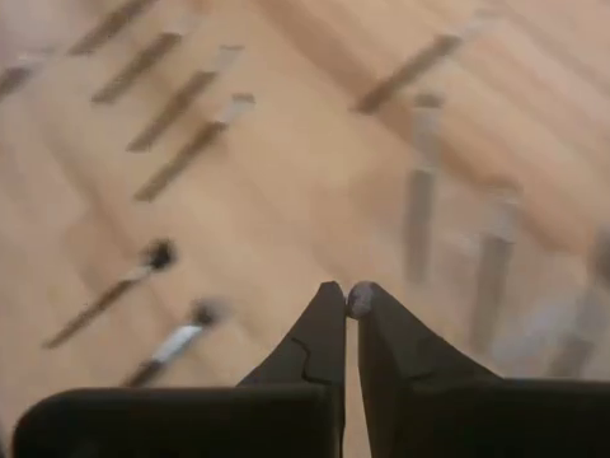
Seen from the camera, pixel (392, 326) lies at a depth of 3 inches.
The real-world distance between pixel (608, 419) and pixel (223, 232) is approximately 14 inches.
Between pixel (17, 401) and pixel (42, 96), the greater distance from the camera belongs to pixel (42, 96).
